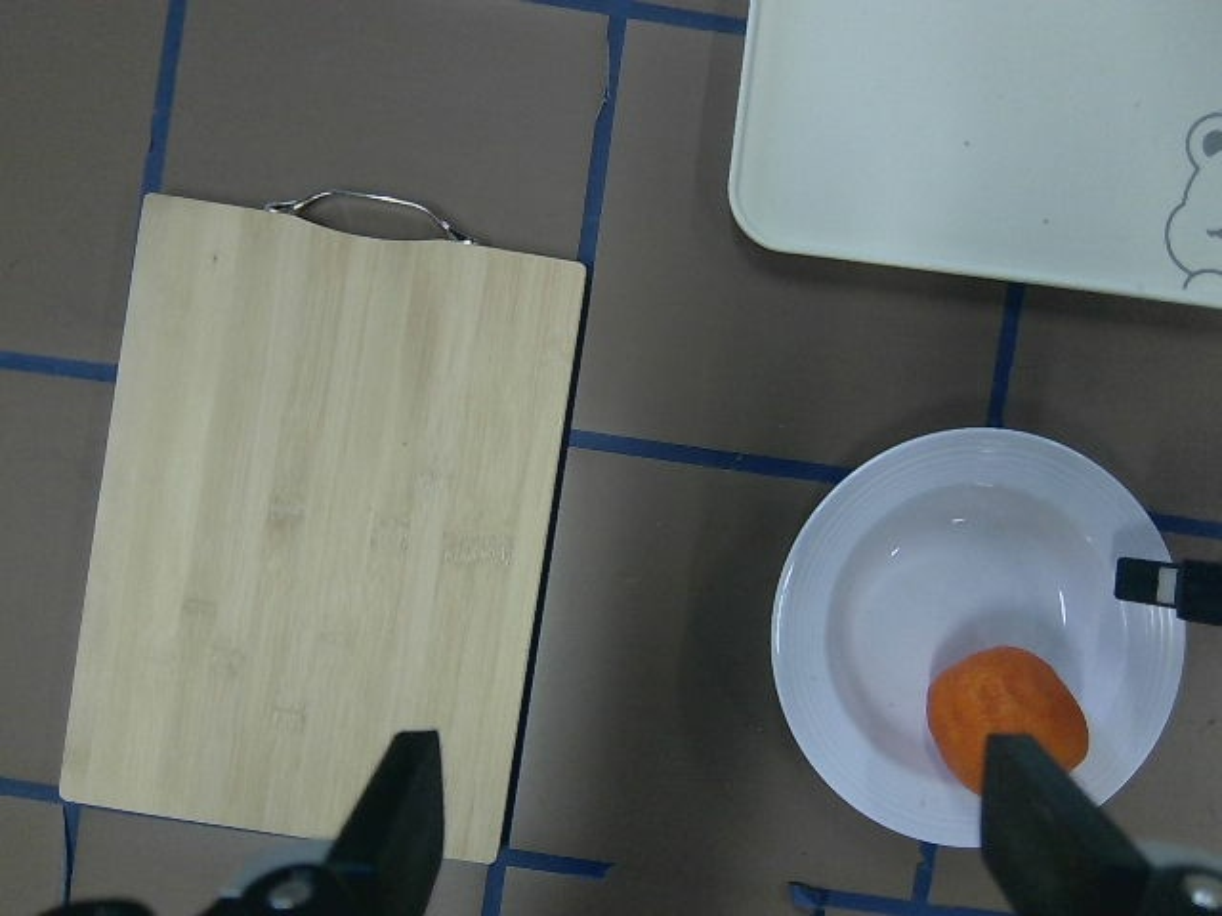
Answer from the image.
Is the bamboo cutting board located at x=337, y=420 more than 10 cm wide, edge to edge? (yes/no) Yes
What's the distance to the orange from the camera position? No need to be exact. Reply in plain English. Roughly 44 cm from the viewpoint.
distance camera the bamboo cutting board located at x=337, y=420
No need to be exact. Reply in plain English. 48 cm from the camera.
